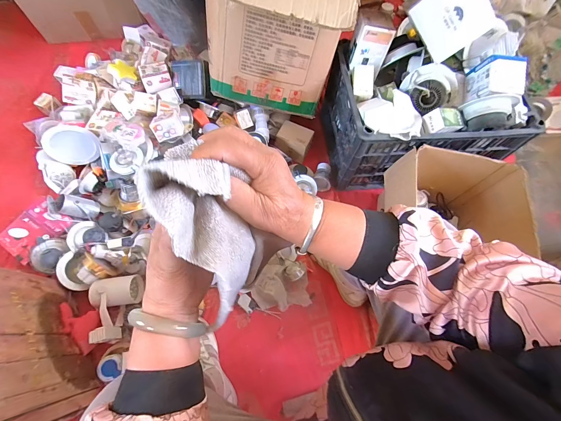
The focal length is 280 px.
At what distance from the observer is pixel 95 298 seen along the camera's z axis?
0.692 meters

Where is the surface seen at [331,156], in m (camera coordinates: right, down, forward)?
(0.178, -0.191, 0.988)

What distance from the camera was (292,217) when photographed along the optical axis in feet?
0.822

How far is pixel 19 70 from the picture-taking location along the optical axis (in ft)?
3.535

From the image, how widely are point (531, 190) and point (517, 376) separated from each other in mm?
1099

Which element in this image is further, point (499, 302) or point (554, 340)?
point (499, 302)

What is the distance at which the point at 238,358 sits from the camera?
2.428 feet

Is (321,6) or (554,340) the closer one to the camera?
(554,340)

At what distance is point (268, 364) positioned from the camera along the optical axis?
0.740m

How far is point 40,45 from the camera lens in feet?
3.700

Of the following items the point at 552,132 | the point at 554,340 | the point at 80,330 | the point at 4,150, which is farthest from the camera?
the point at 552,132

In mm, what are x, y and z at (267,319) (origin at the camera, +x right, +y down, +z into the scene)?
(-37, 300, 772)

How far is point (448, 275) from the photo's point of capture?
10.71 inches

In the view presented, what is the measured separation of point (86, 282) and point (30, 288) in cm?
12.1

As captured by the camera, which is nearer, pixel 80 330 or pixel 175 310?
pixel 175 310

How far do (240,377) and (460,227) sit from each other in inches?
31.13

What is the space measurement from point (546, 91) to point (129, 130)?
145.2cm

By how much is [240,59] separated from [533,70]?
1.136 metres

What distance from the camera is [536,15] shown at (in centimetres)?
117.2

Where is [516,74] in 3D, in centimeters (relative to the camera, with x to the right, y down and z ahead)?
(55.8, -32.1, 66.3)

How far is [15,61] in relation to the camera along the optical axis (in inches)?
43.39

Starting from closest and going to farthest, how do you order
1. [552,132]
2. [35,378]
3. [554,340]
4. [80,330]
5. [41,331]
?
[554,340] < [35,378] < [41,331] < [80,330] < [552,132]

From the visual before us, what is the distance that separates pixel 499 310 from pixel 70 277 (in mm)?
879
